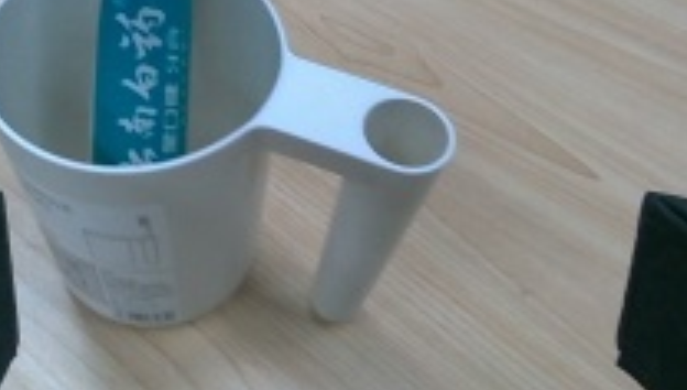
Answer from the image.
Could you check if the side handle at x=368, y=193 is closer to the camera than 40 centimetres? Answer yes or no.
yes

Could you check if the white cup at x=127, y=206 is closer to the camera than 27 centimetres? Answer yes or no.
yes

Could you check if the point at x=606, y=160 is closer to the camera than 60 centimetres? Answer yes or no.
yes

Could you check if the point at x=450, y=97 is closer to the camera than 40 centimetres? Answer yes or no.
yes

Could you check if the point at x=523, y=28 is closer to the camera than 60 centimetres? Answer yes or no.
yes

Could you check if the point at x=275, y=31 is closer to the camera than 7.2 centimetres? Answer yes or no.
no

